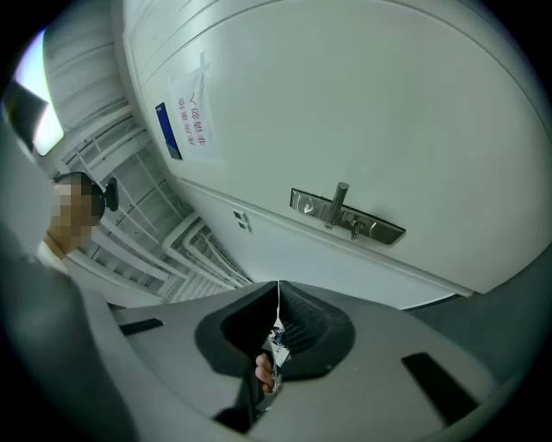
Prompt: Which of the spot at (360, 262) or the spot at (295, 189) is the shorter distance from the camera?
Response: The spot at (295, 189).

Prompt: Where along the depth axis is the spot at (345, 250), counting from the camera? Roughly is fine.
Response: 52 cm.

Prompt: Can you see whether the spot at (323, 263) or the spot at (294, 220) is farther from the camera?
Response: The spot at (323, 263).

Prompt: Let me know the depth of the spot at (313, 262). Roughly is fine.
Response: 75 cm.

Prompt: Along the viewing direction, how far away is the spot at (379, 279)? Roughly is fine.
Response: 57 cm.

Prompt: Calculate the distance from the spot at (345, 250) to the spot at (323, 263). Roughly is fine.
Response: 23 cm.

